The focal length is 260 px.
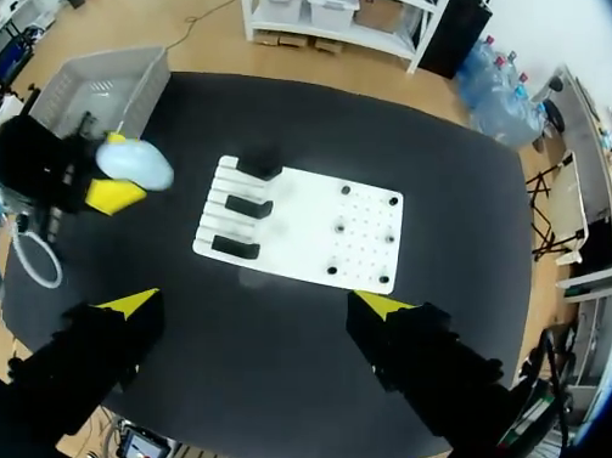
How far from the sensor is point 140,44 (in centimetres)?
131.2

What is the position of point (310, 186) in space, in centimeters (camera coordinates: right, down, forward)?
(0.8, -6.3, 37.9)

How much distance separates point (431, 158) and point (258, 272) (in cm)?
35.9

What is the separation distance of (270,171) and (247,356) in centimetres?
26.4

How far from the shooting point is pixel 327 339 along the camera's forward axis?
343 millimetres

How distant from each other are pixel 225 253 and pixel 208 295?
0.07m

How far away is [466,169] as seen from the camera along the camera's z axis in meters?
0.43

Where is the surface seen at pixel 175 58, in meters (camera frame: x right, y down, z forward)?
(-0.850, -1.159, 1.300)

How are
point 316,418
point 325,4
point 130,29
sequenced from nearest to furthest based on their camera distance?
point 316,418
point 325,4
point 130,29

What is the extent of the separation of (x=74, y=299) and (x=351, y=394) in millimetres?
477

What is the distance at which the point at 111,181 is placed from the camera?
143mm

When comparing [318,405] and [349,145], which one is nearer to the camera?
[318,405]

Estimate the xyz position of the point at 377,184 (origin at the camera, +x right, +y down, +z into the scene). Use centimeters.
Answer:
(11.6, -7.0, 39.9)

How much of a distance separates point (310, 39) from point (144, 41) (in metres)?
1.33

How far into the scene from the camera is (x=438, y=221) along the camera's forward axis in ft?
1.30

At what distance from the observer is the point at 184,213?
13.98 inches

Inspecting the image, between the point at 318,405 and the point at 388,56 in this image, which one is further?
the point at 388,56

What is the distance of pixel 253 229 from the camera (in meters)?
0.36

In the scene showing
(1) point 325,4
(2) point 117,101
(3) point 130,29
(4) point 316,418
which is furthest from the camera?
(3) point 130,29

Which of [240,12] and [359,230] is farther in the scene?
[240,12]

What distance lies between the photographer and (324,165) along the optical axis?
0.40 metres

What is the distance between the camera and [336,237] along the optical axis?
0.37 m

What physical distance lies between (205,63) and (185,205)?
1.47m
